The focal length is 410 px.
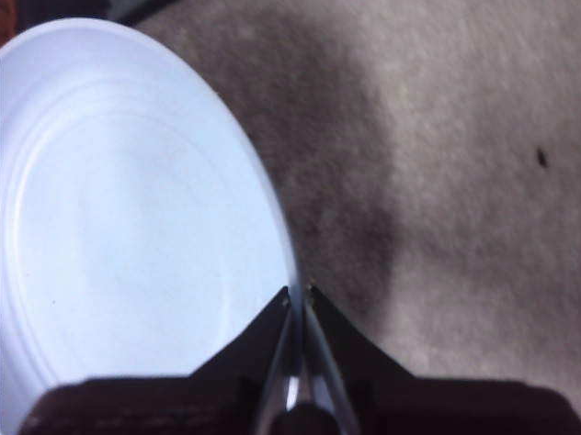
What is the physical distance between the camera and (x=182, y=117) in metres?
0.16

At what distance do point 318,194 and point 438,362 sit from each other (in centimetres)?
7.7

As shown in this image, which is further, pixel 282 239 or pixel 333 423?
pixel 282 239

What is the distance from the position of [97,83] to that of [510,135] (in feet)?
0.51

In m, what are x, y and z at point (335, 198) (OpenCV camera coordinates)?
(0.018, -0.008, 0.165)

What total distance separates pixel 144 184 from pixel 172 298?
49 millimetres

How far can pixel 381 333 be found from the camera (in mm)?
155

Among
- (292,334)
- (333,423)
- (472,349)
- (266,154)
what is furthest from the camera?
(266,154)

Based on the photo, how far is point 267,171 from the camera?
18.4 centimetres

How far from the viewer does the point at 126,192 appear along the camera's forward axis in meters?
0.18

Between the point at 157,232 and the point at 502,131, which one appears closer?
the point at 502,131

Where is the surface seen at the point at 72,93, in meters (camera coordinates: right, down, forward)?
(-0.090, -0.052, 0.175)

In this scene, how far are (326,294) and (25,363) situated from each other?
0.15 metres

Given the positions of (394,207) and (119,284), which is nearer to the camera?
(394,207)

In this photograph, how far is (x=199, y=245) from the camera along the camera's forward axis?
0.543 ft

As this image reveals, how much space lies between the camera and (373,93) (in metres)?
0.15

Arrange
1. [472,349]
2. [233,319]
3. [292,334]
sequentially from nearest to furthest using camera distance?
[292,334], [472,349], [233,319]

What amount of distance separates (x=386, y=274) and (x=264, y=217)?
0.164 ft

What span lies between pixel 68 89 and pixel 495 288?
0.588 feet

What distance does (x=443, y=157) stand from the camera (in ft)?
0.46

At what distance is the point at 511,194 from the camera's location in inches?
5.05

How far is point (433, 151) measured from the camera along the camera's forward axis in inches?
5.58

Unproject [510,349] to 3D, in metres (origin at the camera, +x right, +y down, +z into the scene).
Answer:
(0.069, 0.041, 0.129)
